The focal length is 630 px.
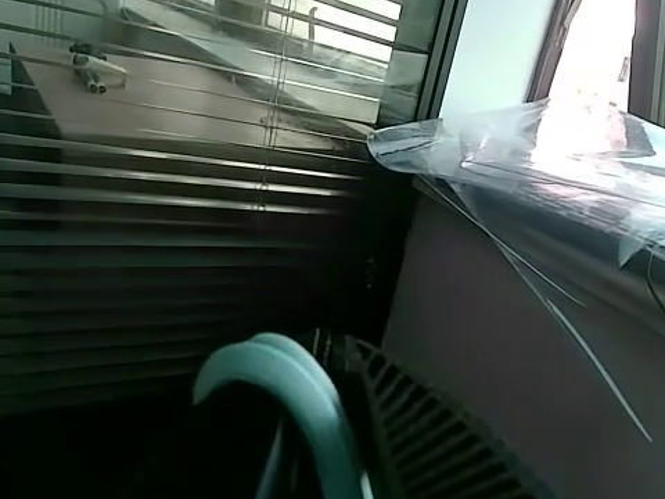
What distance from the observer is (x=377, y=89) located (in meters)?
0.553

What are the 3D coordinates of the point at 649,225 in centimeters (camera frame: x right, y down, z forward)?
(22.2, -1.7, 43.4)

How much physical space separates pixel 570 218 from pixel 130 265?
357mm

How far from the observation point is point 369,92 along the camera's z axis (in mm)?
551

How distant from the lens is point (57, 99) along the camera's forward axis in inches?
17.75

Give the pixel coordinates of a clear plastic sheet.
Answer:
(560, 147)

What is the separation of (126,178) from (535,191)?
318mm

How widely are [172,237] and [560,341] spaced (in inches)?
13.05

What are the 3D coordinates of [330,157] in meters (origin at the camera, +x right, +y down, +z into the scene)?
(-0.002, -0.084, 0.571)

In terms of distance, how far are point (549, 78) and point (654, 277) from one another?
272mm

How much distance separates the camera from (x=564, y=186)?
480 millimetres

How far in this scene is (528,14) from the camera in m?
0.557

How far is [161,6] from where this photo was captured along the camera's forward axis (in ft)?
1.470

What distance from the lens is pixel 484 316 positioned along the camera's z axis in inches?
21.82

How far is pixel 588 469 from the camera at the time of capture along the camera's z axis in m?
0.487
